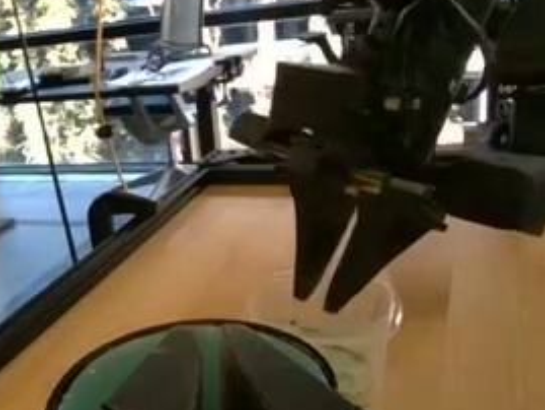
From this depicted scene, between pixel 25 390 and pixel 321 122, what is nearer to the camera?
pixel 321 122

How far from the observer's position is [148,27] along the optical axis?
3.039 m

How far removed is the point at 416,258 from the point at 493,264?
56mm

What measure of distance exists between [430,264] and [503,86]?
227 mm

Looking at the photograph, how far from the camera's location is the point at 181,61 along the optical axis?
7.498ft

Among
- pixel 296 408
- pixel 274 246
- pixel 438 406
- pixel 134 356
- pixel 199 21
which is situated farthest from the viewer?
pixel 199 21

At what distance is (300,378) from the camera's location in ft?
0.275

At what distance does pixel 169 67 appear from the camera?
2171mm

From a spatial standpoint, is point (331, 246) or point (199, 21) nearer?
point (331, 246)

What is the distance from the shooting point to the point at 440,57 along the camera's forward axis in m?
0.313

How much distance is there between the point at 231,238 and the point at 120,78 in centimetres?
158.1

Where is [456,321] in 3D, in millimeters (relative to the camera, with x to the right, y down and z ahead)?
(120, 79, 463)

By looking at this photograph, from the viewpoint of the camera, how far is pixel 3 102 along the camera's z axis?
1.947 m

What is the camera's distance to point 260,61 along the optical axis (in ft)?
9.722

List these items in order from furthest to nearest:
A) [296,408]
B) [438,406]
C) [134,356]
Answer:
[438,406] > [134,356] > [296,408]

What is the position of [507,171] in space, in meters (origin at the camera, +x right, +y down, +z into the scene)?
(0.111, -0.015, 0.346)

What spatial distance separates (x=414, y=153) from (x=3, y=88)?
1.905 meters

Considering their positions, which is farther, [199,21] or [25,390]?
[199,21]

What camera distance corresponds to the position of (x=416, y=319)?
46.8 cm

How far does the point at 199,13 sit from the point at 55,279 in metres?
2.285

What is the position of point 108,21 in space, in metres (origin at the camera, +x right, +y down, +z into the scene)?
(-0.777, -0.865, 3.052)

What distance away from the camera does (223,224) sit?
66.0 centimetres

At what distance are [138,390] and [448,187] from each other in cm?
29.4
